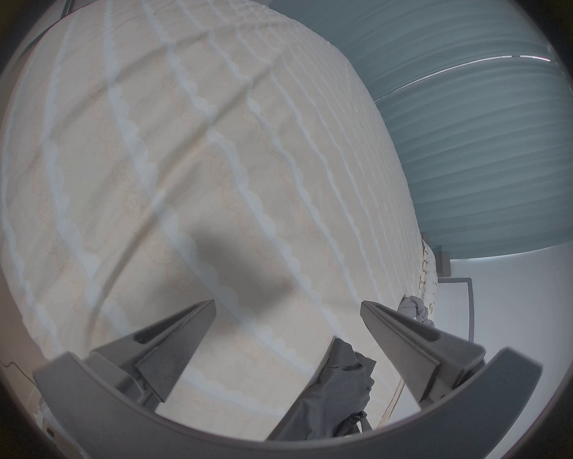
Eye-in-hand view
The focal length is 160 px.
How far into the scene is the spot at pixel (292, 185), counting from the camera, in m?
0.195 m
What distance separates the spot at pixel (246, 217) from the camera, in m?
0.151 m
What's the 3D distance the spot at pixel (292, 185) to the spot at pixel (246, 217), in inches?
3.0 in
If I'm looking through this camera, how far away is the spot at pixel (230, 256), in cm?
13.6 cm
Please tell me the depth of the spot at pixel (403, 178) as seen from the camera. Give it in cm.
82.8 cm
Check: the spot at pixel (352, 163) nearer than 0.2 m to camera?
No
